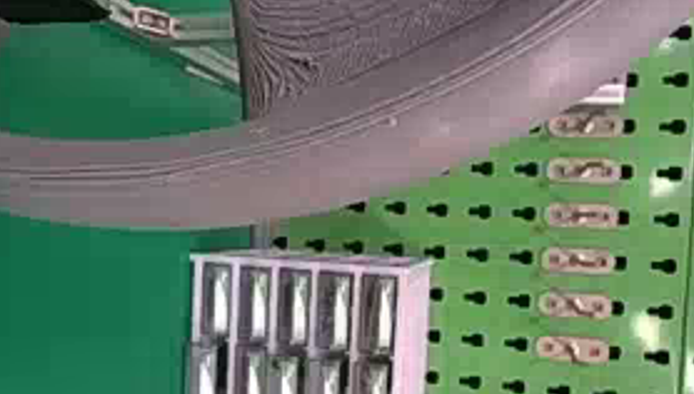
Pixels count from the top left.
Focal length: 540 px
Camera distance of the spot at pixel (475, 350) (centimetres)?
Approximately 60.6cm.

Camera distance of the spot at pixel (148, 317) (centimetres)?
Approximately 49.6cm.

Camera distance of the spot at pixel (228, 250) (centimetres)?
Approximately 62.8cm.

Camera distance of the spot at pixel (106, 315) (centimetres)?
Approximately 44.7cm.

Camera distance of the spot at pixel (121, 312) (centimetres)?
Approximately 46.4cm.

